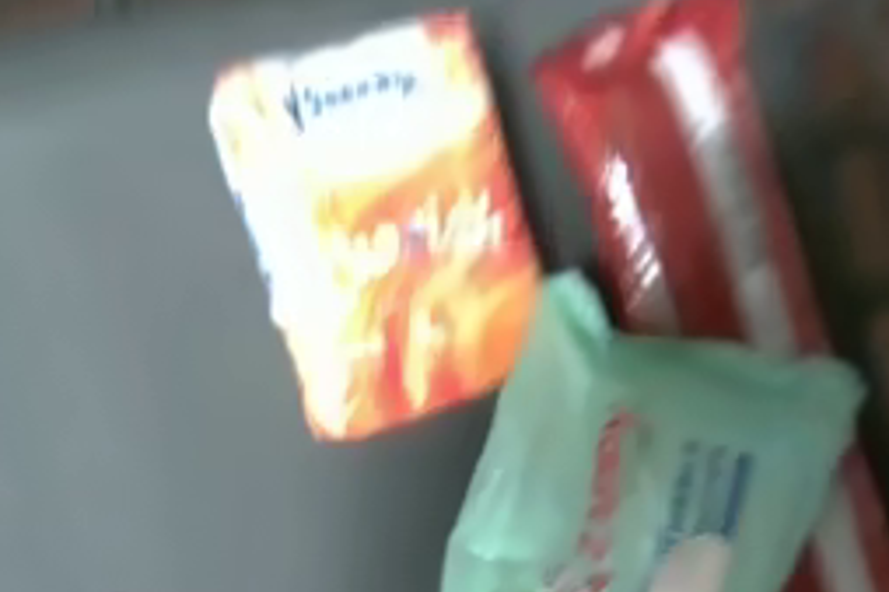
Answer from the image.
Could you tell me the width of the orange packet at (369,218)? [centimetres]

5.3 cm.

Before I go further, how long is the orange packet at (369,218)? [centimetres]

7.4 cm.

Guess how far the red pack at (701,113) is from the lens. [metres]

0.251 m.

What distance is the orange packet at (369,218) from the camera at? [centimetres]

21.9 cm.

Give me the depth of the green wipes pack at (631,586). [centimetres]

23.1 cm.

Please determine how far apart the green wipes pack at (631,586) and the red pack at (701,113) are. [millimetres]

105 mm.

